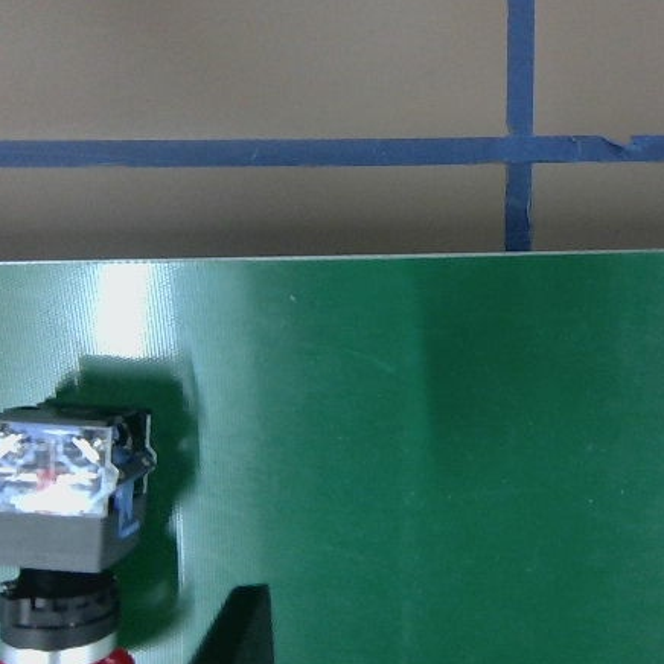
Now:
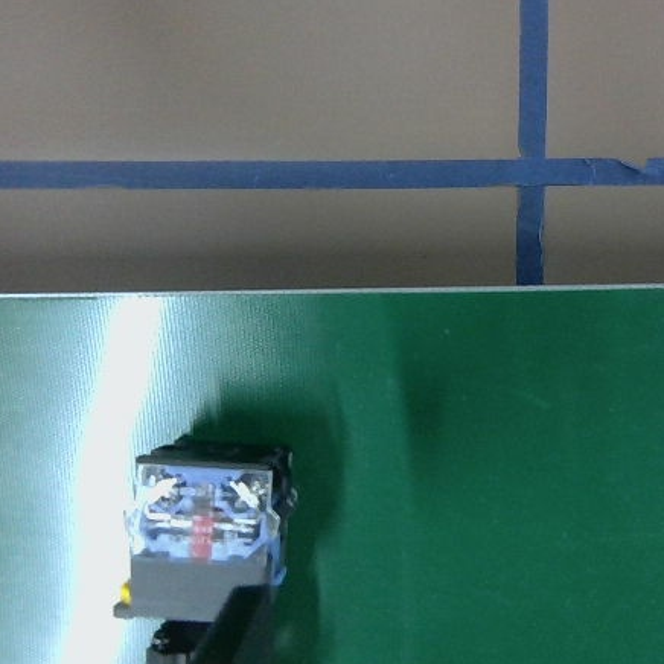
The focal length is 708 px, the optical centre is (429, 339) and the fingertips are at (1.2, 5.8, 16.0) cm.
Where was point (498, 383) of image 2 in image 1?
[493, 349]
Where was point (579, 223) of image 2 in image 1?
[566, 198]
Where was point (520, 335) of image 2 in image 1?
[512, 302]
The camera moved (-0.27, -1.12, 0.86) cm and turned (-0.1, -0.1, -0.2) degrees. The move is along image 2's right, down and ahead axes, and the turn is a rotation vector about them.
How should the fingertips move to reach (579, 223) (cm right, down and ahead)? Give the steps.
Same point in image 1: (566, 198)
Lens distortion: small
With the camera's turn undone = (566, 198) rotated by (0.1, 0.1, 0.2) degrees = (568, 197)
Parallax in y = 197 - 223 = -26 px
Pixels from centre = 197 - 339 = -142 px
Depth = (focal length · move down - pixels from centre · move ahead) / parallax = (708 · (-1.12) - (-142) · 0.86) / (-26) = (-792.96 - (-122.12)) / (-26) = -670.84 / (-26) = 25.8 cm
Right of the camera = (x - centre x) · depth / focal length = (579 - 429) · 25.8 / 708 = 5.5 cm
Down from the camera = (y - centre y) · depth / focal length = (223 - 339) · 25.8 / 708 = -4.2 cm
Offset = (right, down, depth) - fingertips = (5.5, -4.2, 25.8) - (1.2, 5.8, 16.0) = (4.3, -10.0, 9.8) cm
Would the fingertips close on that exact spot? no
